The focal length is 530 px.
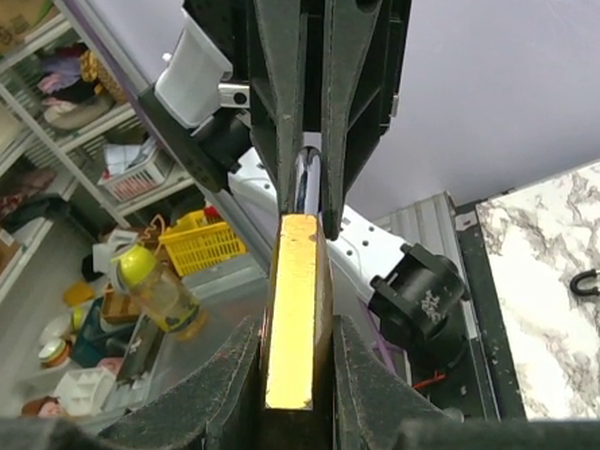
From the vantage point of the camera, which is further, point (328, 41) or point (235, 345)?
point (328, 41)

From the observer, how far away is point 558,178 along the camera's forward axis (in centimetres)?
70.2

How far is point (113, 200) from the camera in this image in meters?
2.527

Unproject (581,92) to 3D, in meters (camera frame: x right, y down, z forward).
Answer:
(0.367, -0.173, 0.679)

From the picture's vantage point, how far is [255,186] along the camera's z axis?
546mm

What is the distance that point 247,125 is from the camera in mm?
569

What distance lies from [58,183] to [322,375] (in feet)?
9.095

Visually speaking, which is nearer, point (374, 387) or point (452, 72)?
point (374, 387)

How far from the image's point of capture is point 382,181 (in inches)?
31.52

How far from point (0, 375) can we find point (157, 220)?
916 millimetres

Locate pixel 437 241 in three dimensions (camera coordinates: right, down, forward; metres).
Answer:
(0.192, 0.024, 0.731)

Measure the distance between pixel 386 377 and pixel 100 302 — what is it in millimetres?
2465

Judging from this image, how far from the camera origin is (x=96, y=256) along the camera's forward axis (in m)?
2.363

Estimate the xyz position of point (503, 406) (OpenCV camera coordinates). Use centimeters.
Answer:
(20.4, 18.1, 50.9)

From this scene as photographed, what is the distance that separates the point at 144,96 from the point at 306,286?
460 mm

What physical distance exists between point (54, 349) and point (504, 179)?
205.8cm

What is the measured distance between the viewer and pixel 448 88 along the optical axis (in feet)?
2.285

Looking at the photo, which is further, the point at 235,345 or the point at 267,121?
the point at 267,121

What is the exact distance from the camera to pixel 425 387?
21.85 inches

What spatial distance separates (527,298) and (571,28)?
33.1 centimetres

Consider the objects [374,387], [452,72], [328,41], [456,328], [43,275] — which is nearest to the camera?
[374,387]

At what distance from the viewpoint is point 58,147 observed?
7.781 feet

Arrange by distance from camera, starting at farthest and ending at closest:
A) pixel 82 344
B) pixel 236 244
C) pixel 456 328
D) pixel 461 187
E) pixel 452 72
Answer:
pixel 82 344 → pixel 236 244 → pixel 461 187 → pixel 452 72 → pixel 456 328
